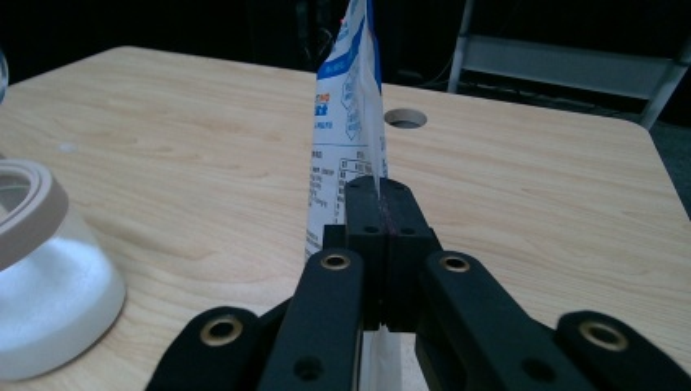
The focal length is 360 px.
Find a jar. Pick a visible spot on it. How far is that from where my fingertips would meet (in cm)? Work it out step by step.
Where the fingertips would meet: at (372, 216), depth ≈ 11.2 cm
Jar: at (61, 281), depth ≈ 17.9 cm
Ahead = object depth - fingertip depth = 17.9 - 11.2 = 6.7 cm
Right of the fingertips ≈ -15.3 cm
Down from the fingertips ≈ 3.7 cm
Straight-line distance = sqrt(ahead^2 + right^2 + down^2) = sqrt(6.7^2 + (-15.3)^2 + 3.7^2) = 17.1 cm
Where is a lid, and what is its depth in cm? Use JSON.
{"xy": [35, 201], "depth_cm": 16.3}
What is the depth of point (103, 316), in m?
0.20
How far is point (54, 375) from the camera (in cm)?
19.3
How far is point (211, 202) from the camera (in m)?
0.30
